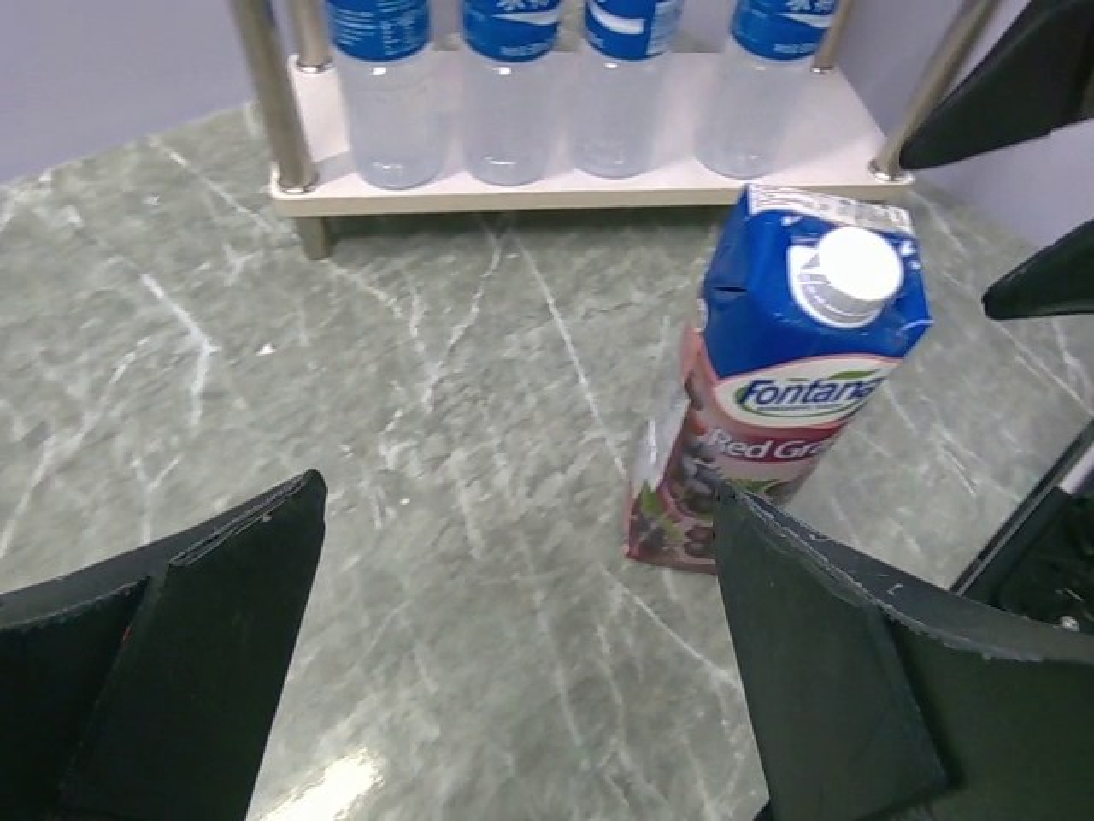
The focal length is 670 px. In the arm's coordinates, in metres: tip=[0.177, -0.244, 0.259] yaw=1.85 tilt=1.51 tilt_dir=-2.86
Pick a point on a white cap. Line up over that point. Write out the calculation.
White cap: pixel (845, 283)
Where the gripper would land: (487, 725)
Error right in the image: about 0.102 m
Error up in the image: about 0.088 m
Image right, in the arm's axes = (cos(yaw), sin(yaw)) = (cos(1.85), sin(1.85)) = (-0.276, 0.961)
Image up, in the arm's axes = (-sin(yaw), cos(yaw)) = (-0.961, -0.276)
Move = error right * image right + error up * image up = 0.102 * (-0.276, 0.961) + 0.088 * (-0.961, -0.276) = (-0.113, 0.074) m
Goal = tip + move = (0.177, -0.244) + (-0.113, 0.074) = (0.064, -0.170) m
Distance to move = sqrt((-0.113)^2 + 0.074^2) = 0.135 m
Lined up already (within 0.02 m)? 0.135 >= 0.02, so no
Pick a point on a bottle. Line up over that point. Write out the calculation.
Bottle: pixel (382, 35)
Where the gripper would land: (487, 725)
Error right in the image: about -0.090 m
Error up in the image: about 0.338 m
Image right, in the arm's axes = (cos(yaw), sin(yaw)) = (cos(1.85), sin(1.85)) = (-0.276, 0.961)
Image up, in the arm's axes = (-sin(yaw), cos(yaw)) = (-0.961, -0.276)
Move = error right * image right + error up * image up = -0.090 * (-0.276, 0.961) + 0.338 * (-0.961, -0.276) = (-0.300, -0.180) m
Goal = tip + move = (0.177, -0.244) + (-0.300, -0.180) = (-0.123, -0.424) m
Distance to move = sqrt((-0.300)^2 + (-0.180)^2) = 0.350 m
Lined up already (within 0.02 m)? 0.350 >= 0.02, so no
